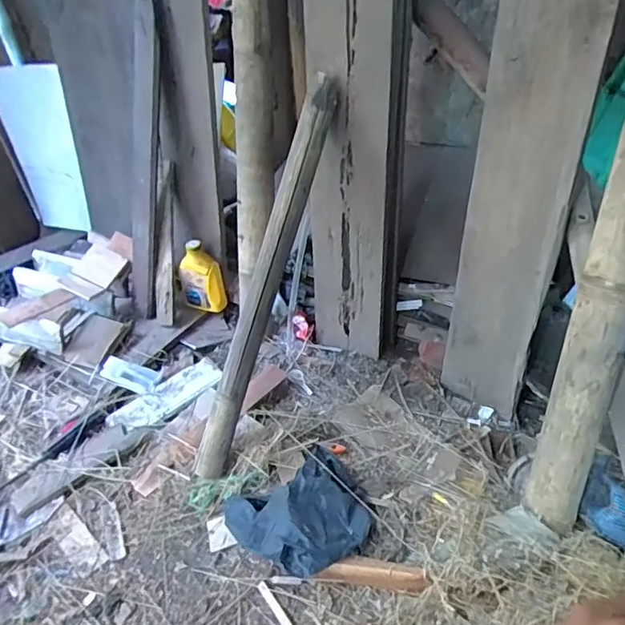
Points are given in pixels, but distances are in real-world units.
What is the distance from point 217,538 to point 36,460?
46.7cm

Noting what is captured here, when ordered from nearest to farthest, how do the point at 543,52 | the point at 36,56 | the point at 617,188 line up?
the point at 617,188 < the point at 543,52 < the point at 36,56

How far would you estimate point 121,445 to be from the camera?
42.85 inches

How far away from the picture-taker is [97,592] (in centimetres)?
87.1

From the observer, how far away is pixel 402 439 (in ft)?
3.493

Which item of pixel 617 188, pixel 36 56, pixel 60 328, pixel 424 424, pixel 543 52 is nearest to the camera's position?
pixel 617 188

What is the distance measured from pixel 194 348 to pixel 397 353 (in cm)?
53.2

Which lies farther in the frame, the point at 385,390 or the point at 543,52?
the point at 385,390

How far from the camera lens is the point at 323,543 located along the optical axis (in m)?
0.836

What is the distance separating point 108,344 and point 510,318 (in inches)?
38.39

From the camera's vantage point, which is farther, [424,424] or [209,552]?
[424,424]

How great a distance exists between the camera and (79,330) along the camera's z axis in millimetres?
1342

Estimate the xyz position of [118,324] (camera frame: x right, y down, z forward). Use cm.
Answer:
(-51.6, 3.3, 136.6)

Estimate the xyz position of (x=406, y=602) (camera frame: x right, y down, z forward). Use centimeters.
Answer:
(14.6, 45.2, 79.6)

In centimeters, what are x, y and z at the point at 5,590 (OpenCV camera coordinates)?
(-52.8, 47.7, 88.0)

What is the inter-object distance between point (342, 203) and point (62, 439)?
808 millimetres

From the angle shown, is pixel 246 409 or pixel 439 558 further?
pixel 246 409

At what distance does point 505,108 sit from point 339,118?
32.2 cm

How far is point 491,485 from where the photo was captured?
3.140 feet

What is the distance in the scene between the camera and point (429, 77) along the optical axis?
4.392 feet

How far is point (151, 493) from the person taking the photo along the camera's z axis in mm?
1014

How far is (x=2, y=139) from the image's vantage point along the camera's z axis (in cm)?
175.5

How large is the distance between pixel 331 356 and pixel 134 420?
0.487m
